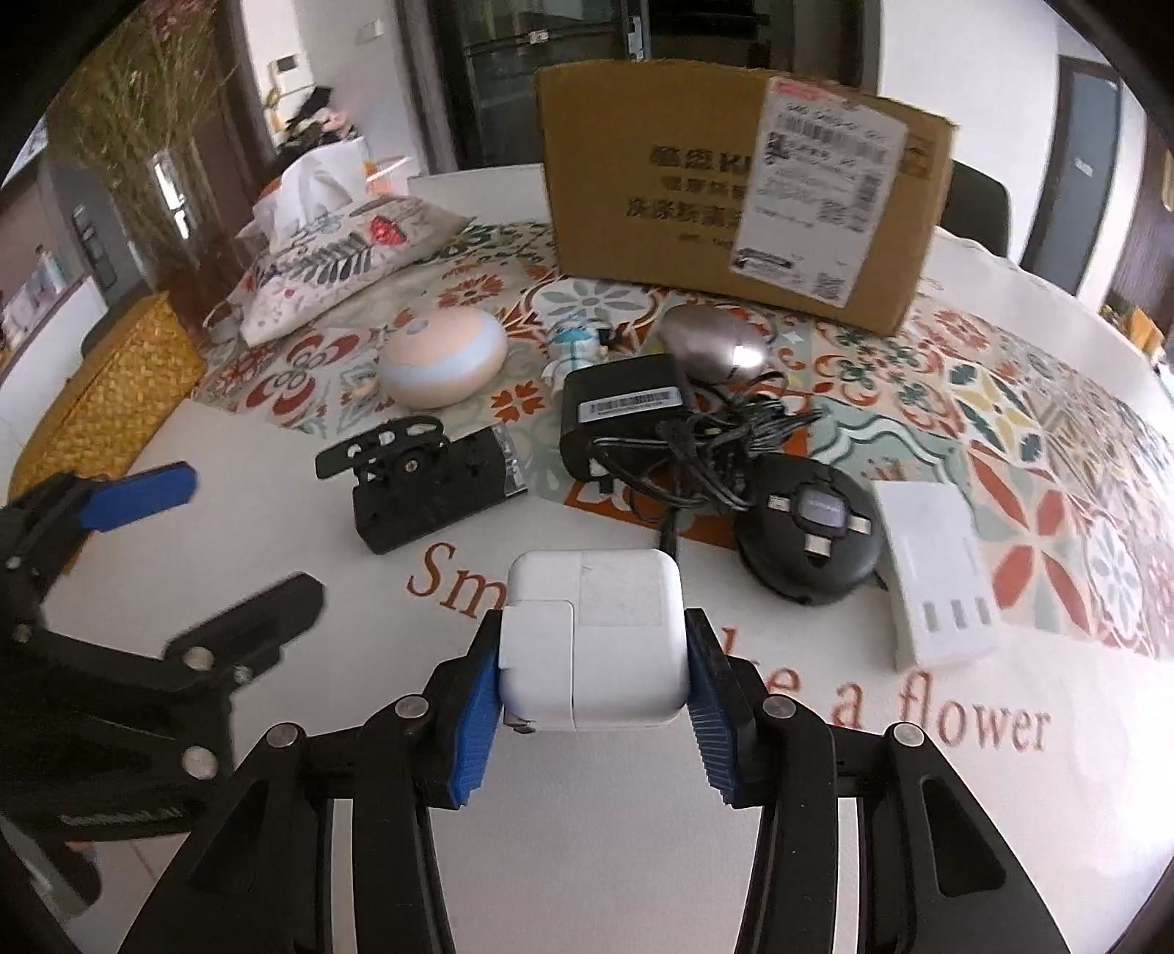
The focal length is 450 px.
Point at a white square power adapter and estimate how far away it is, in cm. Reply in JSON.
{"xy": [596, 635], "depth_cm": 9.9}
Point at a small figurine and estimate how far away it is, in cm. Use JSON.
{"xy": [580, 341], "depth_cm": 20.6}
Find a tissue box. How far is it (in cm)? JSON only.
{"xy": [315, 183], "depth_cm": 26.0}
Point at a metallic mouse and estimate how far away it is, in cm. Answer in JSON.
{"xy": [715, 341], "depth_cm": 19.0}
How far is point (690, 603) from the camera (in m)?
0.153
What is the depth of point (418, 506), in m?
0.162
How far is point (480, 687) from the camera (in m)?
0.083
